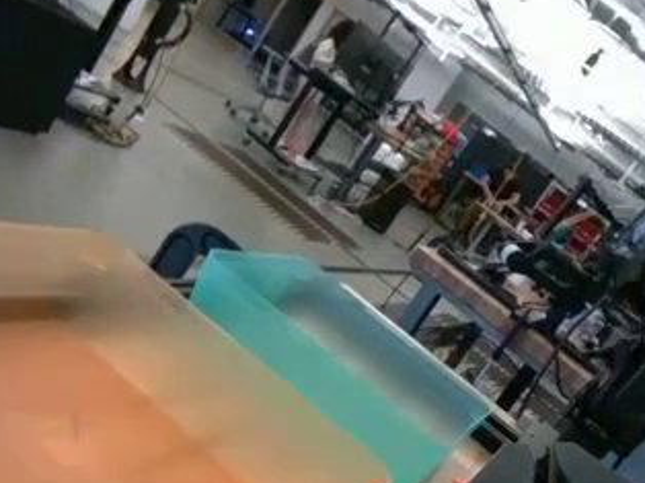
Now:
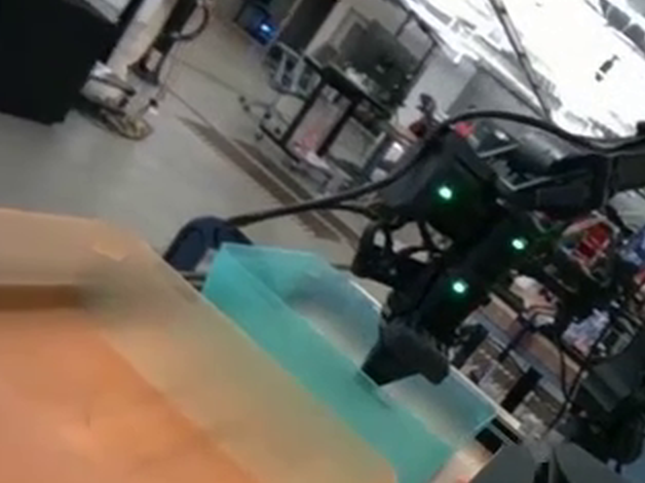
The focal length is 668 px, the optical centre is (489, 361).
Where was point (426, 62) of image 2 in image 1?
[412, 61]
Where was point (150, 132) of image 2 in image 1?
[137, 139]
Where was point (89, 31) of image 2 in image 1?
[72, 40]
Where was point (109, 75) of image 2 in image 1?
[94, 83]
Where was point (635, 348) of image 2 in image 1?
[630, 341]
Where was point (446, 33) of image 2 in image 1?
[431, 32]
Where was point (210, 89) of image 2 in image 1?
[196, 94]
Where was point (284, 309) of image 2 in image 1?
[274, 314]
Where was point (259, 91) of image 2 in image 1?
[245, 95]
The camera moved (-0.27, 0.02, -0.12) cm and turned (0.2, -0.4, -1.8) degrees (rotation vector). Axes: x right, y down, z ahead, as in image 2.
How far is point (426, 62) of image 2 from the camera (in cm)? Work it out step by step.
Same point in image 1: (412, 61)
Lens distortion: small
Corrected for the turn = (412, 61) rotated by (-0.2, 0.4, 1.8) degrees = (426, 62)
Disparity in x = 426 - 426 = 0 px, too small to triangulate
Depth by eye ≈ 472.3 cm
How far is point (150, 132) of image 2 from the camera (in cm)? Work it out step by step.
Same point in image 1: (137, 139)
Lens distortion: small
Corrected for the turn = (137, 139) rotated by (-0.2, 0.4, 1.8) degrees = (150, 132)
Disparity in x = 150 - 150 = 0 px, too small to triangulate
Depth by eye ≈ 388.3 cm
